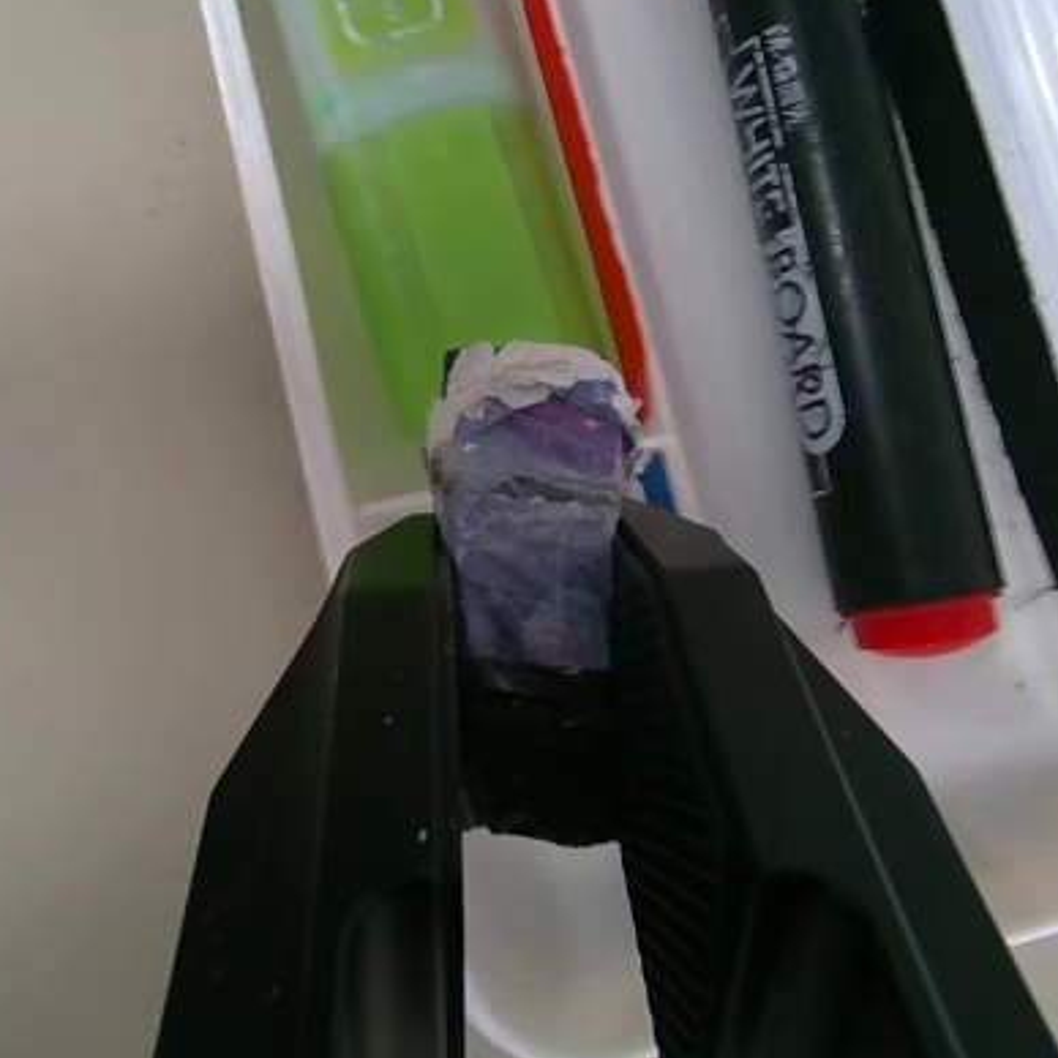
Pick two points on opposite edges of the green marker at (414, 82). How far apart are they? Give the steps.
Actual size ≈ 2.7 cm
Opposite edges: (309, 115), (502, 55)
Apparent size = √((502 - 309)² + (115 - 55)²) = 202 px
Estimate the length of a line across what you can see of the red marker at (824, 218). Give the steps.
Actual size ≈ 1.9 cm
Opposite edges: (760, 233), (909, 200)
Apparent size = √((909 - 760)² + (233 - 200)²) = 153 px
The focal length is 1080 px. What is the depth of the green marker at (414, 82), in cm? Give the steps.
Distance = focal length · actual size / apparent size = 1080 · 2.7 / 202 = 14.4 cm
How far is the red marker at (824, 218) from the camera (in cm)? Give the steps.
Distance = focal length · actual size / apparent size = 1080 · 1.9 / 153 = 13.4 cm
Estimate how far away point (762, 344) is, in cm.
15.1
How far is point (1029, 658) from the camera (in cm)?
14.6
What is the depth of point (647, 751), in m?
0.073
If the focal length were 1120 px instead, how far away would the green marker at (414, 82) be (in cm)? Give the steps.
Distance = focal length · actual size / apparent size = 1120 · 2.7 / 202 = 15.0 cm
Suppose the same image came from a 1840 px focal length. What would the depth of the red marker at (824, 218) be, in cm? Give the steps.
Distance = focal length · actual size / apparent size = 1840 · 1.9 / 153 = 22.8 cm
